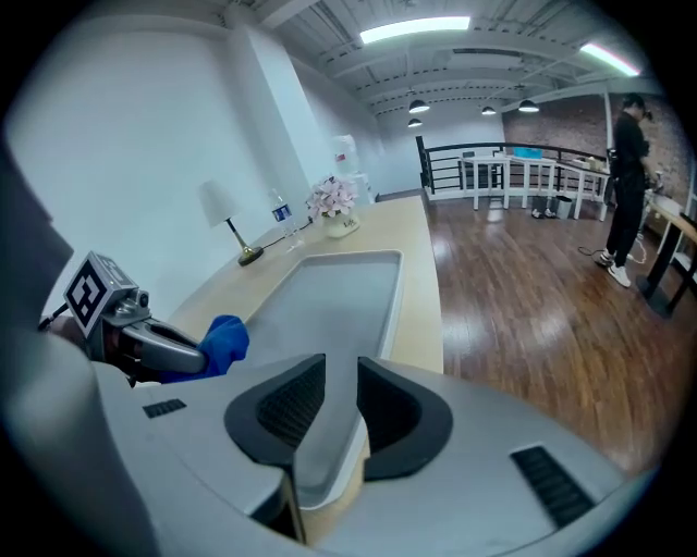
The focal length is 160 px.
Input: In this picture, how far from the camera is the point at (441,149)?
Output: 2.287 metres
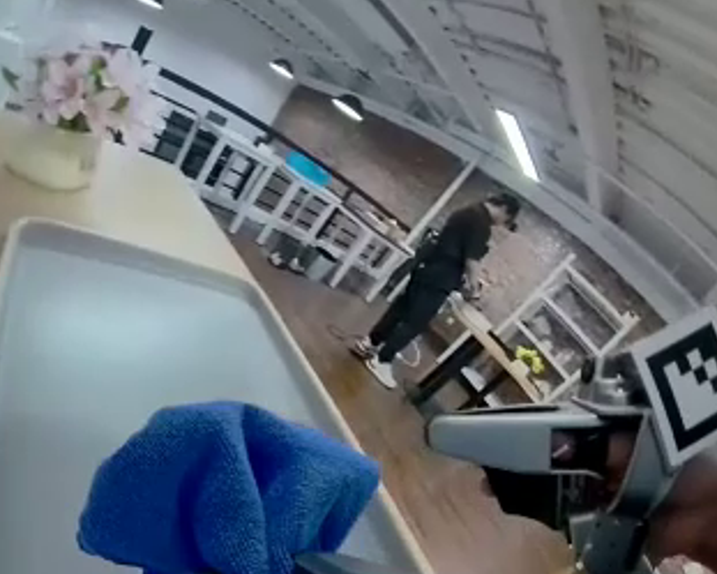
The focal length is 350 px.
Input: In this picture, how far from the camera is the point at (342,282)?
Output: 4.179 metres
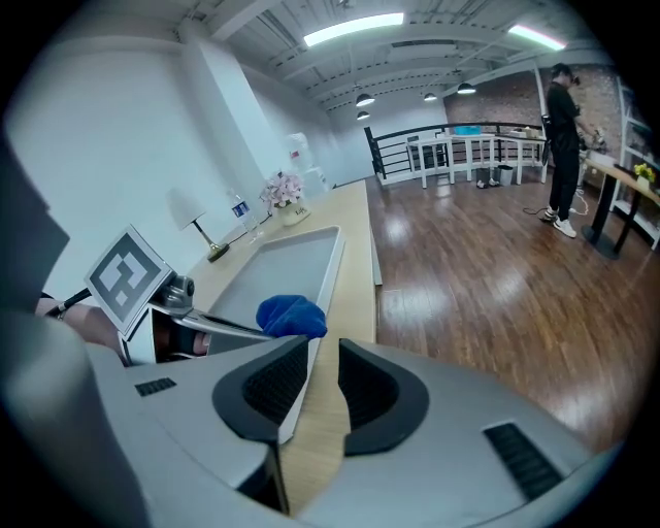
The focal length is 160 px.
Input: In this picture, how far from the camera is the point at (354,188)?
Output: 0.697 metres
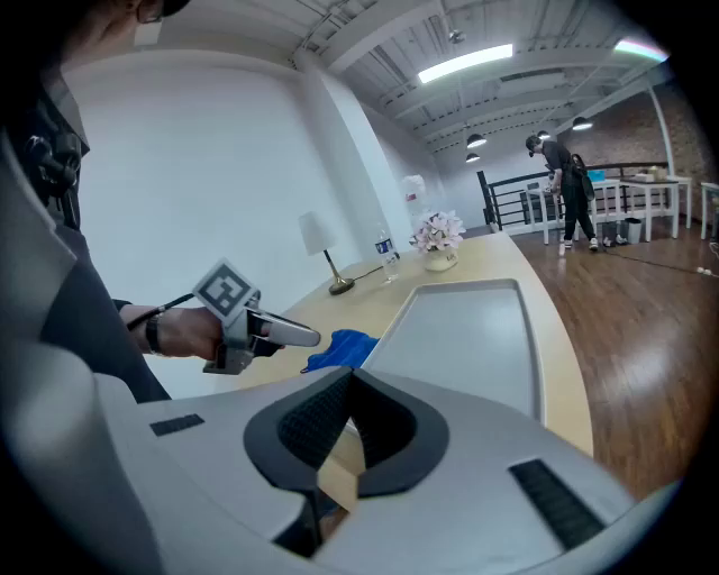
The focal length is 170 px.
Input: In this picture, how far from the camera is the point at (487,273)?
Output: 0.427 metres
